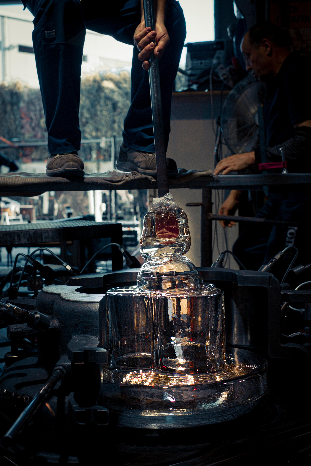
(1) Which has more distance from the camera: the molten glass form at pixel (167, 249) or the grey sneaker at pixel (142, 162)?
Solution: The grey sneaker
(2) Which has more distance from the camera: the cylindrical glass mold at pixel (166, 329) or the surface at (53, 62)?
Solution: The surface at (53, 62)
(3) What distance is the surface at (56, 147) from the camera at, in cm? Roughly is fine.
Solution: Approximately 257 centimeters
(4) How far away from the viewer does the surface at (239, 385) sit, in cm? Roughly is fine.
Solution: Approximately 193 centimeters
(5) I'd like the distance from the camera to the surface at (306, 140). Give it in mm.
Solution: Approximately 3565 millimeters
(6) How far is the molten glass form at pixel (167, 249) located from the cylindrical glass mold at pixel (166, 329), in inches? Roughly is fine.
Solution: Approximately 12 inches
